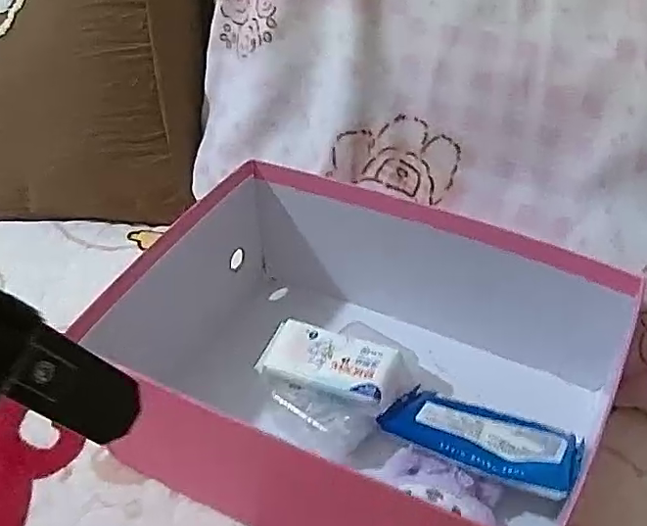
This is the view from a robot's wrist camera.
From the camera's point of view, is the point at (378, 71) or the point at (528, 502) farther away? -> the point at (378, 71)
Please compute the straight-line distance between the point at (443, 376) and the point at (10, 118). In cm, please. -> 43.7 centimetres
Could you figure out which of the point at (10, 118) and the point at (578, 309) is farther away? -> the point at (10, 118)
What's the distance from my viewpoint to the point at (28, 255)? In cm, please. -> 61.3 centimetres
How much distance separates the camera from the point at (443, 376)? In cm, please. -> 49.4 centimetres
What's the distance from my viewpoint to the point at (578, 413)? In cm, please. -> 46.5 centimetres
What's the 3D distance the point at (28, 255) to the point at (578, 413)? In cm, please. -> 47.1 centimetres
